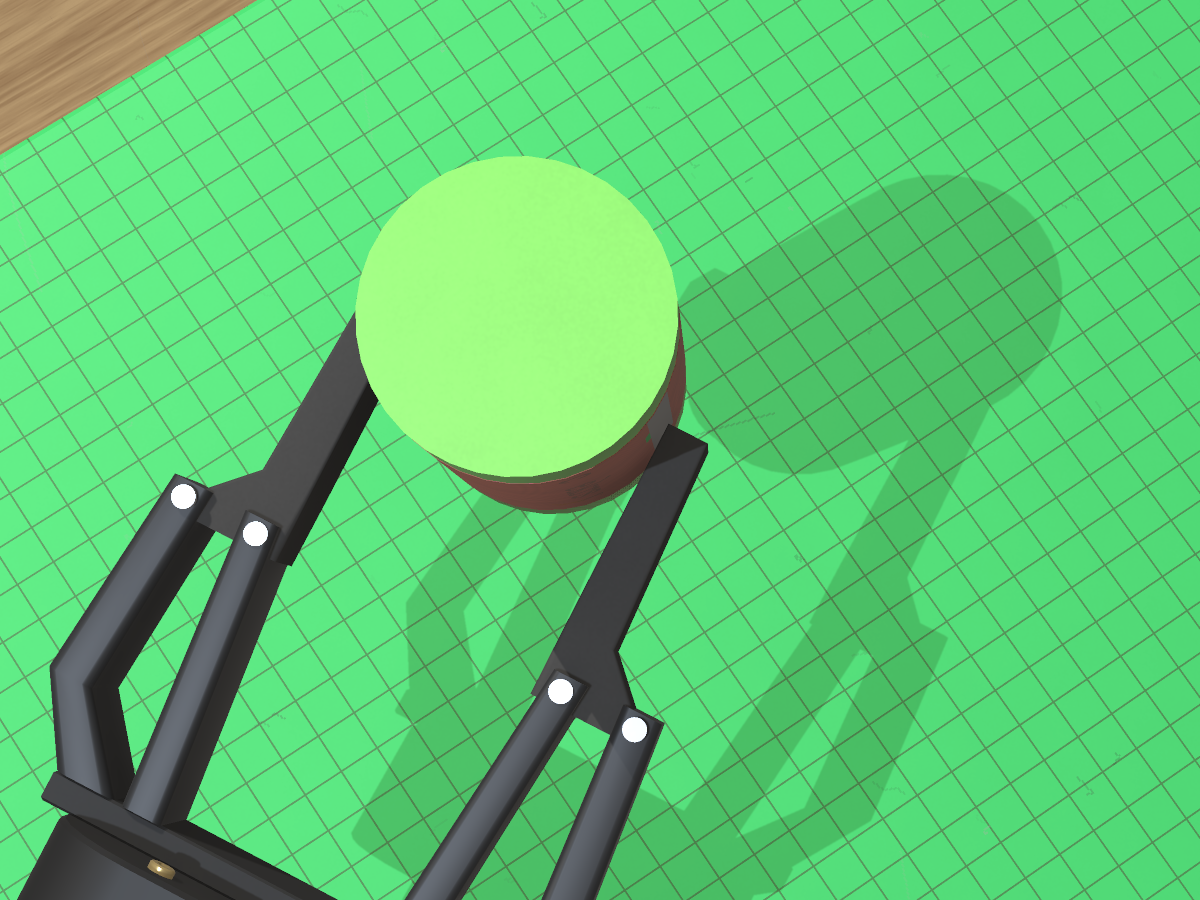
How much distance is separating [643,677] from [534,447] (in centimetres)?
28.0

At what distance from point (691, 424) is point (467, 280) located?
0.952 ft

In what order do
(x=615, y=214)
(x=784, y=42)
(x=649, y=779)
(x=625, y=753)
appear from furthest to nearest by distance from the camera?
(x=784, y=42) → (x=649, y=779) → (x=625, y=753) → (x=615, y=214)

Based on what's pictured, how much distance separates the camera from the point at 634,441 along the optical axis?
46.5cm

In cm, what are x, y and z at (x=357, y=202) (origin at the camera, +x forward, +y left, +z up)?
(74.5, 6.6, 6.7)

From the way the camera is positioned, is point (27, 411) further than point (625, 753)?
Yes

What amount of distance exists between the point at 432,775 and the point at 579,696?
0.219 metres

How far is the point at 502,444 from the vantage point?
17.54 inches

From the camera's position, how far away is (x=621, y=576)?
0.502 metres

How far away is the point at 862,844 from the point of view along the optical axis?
2.329 feet

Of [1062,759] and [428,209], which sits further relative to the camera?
[1062,759]

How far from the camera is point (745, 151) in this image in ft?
2.467

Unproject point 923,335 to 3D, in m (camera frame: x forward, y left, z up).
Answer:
(0.742, -0.087, 0.031)

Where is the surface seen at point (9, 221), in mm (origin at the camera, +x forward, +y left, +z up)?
(740, 159, 61)

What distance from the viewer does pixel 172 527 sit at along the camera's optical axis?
0.505 metres

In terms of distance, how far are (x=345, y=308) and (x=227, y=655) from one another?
0.248 m

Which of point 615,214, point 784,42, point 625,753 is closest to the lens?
point 615,214

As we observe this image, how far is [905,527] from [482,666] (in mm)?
118

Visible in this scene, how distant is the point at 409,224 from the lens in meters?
0.449

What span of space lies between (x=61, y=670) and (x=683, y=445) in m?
0.121

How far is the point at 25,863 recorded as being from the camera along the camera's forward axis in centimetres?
70.2

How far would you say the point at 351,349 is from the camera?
508mm
